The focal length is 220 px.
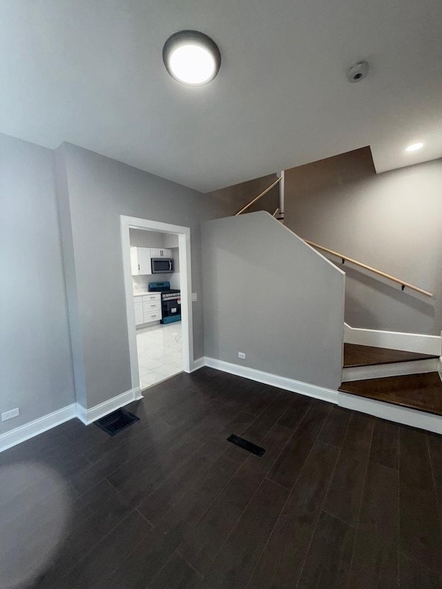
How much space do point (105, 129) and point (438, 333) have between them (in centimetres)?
430

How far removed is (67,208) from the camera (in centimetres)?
215

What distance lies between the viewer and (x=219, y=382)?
314 cm

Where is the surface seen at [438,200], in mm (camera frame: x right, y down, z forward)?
(2669, -1154, 2717)

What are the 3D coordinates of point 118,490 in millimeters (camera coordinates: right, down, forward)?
(-744, 1424, 1604)

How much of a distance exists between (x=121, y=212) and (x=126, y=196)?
8.1 inches

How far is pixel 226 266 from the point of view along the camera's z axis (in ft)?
10.8

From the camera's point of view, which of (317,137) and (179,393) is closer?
(317,137)

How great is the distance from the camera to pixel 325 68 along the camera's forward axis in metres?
1.35

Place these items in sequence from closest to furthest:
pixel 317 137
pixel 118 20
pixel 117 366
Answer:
pixel 118 20 < pixel 317 137 < pixel 117 366

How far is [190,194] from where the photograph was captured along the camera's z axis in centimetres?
325

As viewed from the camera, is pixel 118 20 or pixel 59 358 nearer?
pixel 118 20

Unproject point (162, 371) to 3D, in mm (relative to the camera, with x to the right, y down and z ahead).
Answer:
(-927, 1229, 3512)

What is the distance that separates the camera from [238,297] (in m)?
3.21

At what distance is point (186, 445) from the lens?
2.02 m

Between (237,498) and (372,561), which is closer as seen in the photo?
(372,561)

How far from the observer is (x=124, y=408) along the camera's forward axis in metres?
2.57

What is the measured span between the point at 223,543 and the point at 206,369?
233 centimetres

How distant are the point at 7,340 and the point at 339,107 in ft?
11.1

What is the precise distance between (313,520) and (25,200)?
3390mm

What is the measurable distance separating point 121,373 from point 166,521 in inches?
60.5

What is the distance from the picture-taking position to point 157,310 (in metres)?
6.42

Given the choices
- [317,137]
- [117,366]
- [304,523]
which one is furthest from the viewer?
[117,366]
